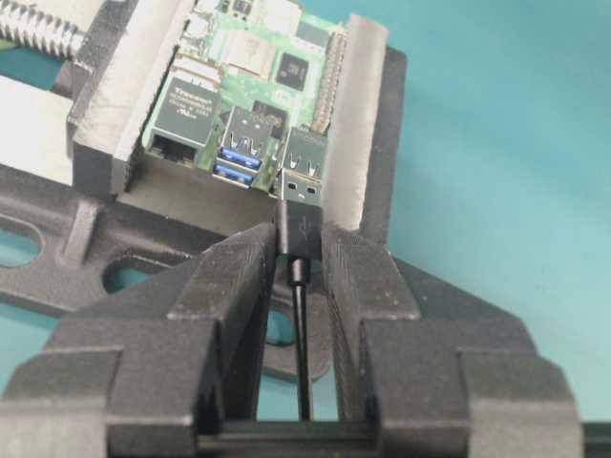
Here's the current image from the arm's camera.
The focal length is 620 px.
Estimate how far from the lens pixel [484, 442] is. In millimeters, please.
Somewhere near 68mm.
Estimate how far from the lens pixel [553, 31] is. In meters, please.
About 0.429m.
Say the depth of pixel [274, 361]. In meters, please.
Somewhere near 0.225m.
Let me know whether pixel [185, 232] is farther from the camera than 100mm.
yes
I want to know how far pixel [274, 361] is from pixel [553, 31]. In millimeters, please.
About 333mm.
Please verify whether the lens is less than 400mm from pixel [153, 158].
yes
